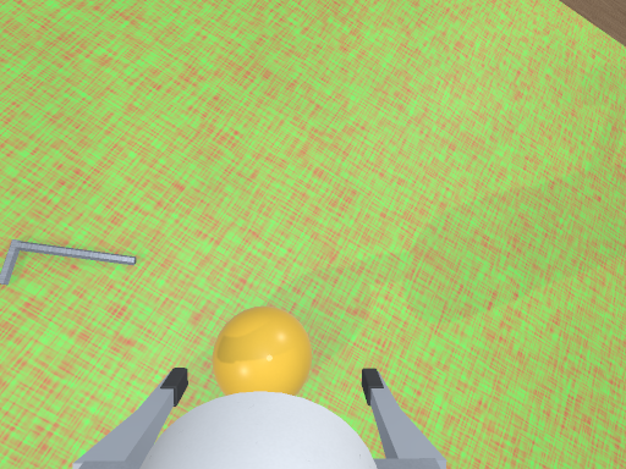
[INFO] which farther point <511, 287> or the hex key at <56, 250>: point <511, 287>
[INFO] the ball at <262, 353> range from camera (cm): 19
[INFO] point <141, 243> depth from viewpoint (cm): 24
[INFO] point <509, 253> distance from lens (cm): 31
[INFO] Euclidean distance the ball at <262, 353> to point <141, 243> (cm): 12
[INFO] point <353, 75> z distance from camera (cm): 32
